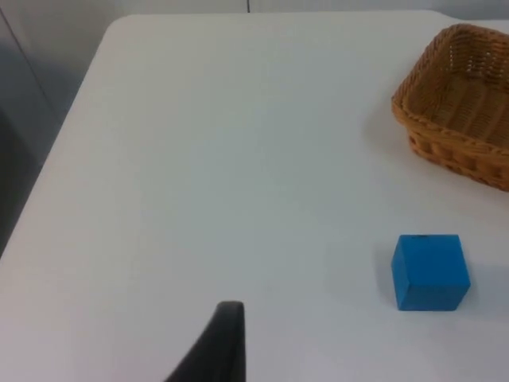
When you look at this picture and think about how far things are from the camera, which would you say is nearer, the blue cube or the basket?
The nearer one is the blue cube.
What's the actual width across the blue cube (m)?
I'd put it at 0.066 m.
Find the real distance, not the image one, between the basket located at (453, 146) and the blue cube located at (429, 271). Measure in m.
Best guess: 0.138 m.
